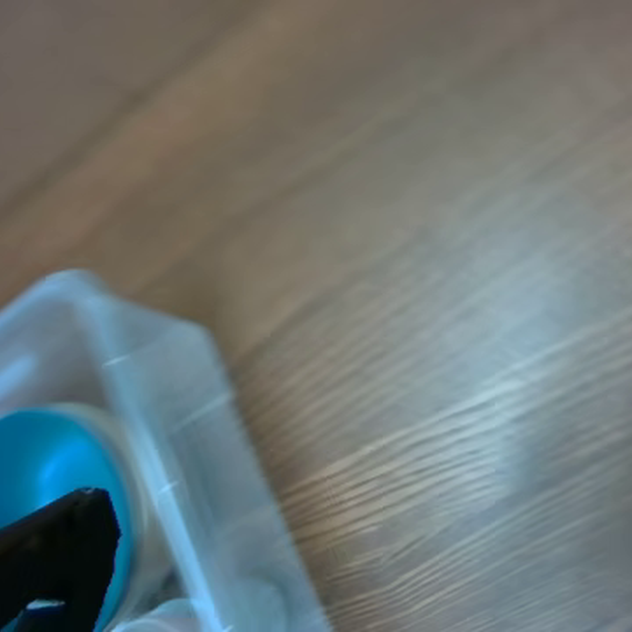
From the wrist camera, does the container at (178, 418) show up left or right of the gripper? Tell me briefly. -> From what I can see, left.
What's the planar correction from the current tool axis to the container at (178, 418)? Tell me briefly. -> Go 0.163 m left and 0.197 m down.
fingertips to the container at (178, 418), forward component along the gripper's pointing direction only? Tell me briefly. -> Still 0.310 m.
